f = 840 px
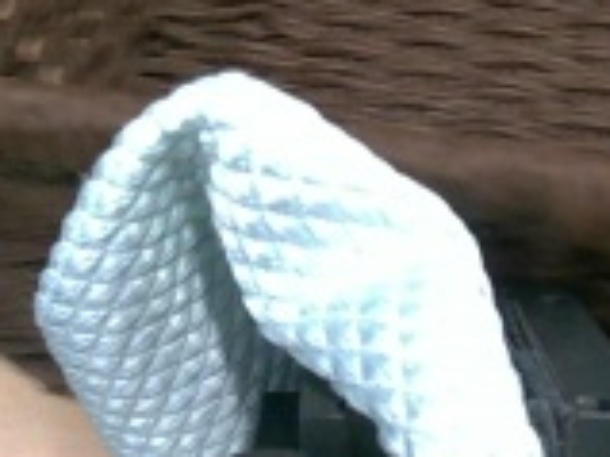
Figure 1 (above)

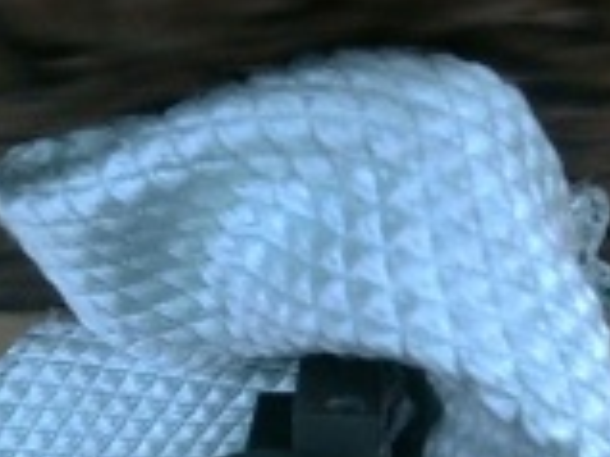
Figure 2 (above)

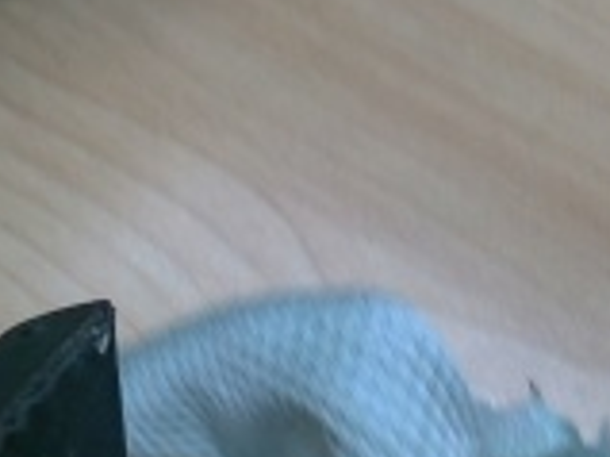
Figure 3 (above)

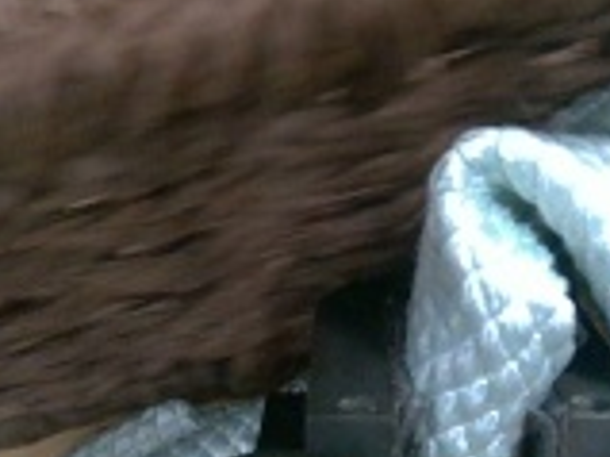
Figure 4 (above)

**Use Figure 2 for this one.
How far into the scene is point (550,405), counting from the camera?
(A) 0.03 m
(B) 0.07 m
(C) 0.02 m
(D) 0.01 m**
B

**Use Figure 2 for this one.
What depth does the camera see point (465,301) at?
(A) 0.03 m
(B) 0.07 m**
B

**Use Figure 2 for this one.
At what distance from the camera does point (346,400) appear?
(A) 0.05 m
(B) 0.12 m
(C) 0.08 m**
C

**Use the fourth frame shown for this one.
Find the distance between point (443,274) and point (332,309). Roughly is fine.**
0.02 m

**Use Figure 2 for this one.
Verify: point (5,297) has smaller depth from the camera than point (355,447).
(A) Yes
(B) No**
B

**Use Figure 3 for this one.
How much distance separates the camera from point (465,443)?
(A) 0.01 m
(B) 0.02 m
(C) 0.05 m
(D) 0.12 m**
D

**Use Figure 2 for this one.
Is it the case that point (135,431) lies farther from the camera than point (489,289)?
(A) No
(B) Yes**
B

